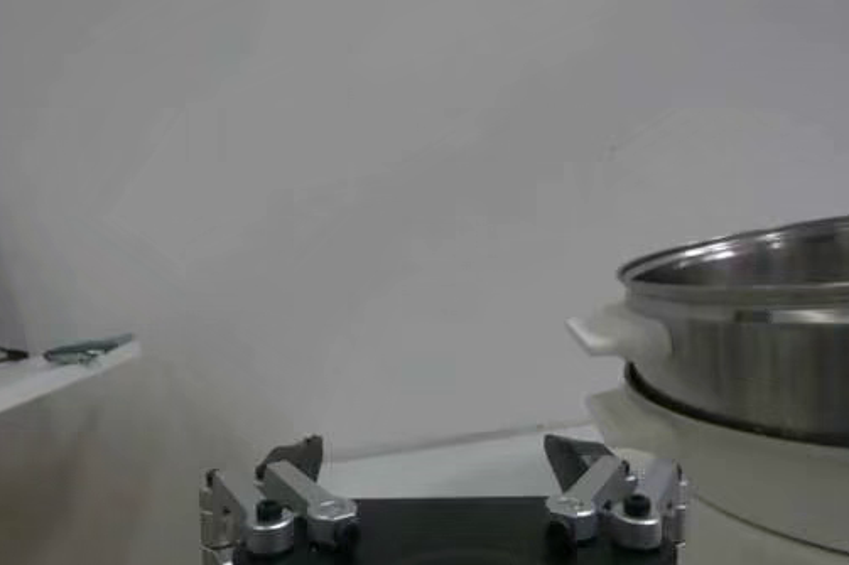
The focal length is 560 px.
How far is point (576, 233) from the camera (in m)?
0.659
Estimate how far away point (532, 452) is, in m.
0.638
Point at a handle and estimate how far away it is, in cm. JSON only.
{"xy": [616, 333], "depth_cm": 32.7}
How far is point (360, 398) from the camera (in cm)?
71.5
